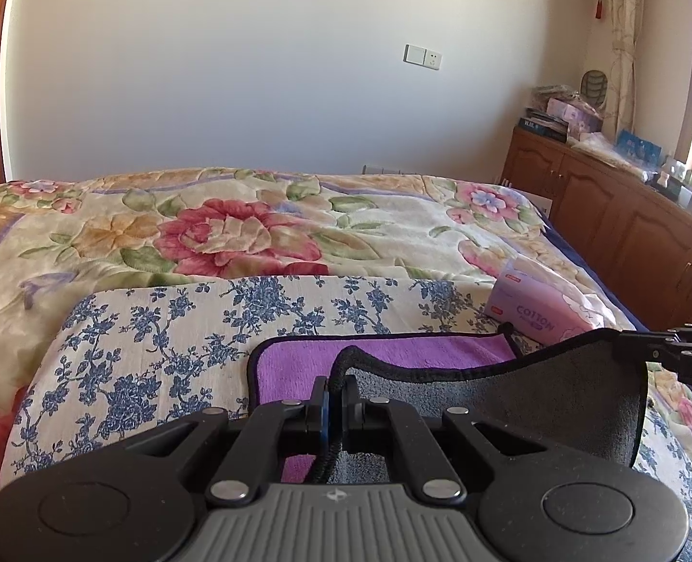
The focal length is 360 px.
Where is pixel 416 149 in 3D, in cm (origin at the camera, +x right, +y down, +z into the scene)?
(33.7, -63.6, 162.5)

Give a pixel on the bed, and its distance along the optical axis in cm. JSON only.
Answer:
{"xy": [190, 237], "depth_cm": 53.7}

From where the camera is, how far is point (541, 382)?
0.690ft

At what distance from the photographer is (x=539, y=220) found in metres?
0.881

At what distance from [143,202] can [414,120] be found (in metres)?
1.314

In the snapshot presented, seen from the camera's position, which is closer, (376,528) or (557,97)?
(376,528)

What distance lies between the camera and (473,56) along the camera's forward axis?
140.1cm

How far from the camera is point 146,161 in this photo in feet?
4.430

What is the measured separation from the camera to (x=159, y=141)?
4.342 ft

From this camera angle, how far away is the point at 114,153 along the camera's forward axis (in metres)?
1.285

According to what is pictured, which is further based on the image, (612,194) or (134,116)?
(134,116)

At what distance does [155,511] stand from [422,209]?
770 mm

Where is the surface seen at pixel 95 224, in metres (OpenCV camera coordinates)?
(-0.442, -0.106, 0.519)

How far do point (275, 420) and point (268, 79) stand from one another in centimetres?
153.3

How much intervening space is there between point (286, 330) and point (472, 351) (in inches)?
7.81

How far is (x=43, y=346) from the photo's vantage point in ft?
0.947

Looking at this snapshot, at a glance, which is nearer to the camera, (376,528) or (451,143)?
(376,528)

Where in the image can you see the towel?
(384, 354)

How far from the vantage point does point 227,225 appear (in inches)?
23.18
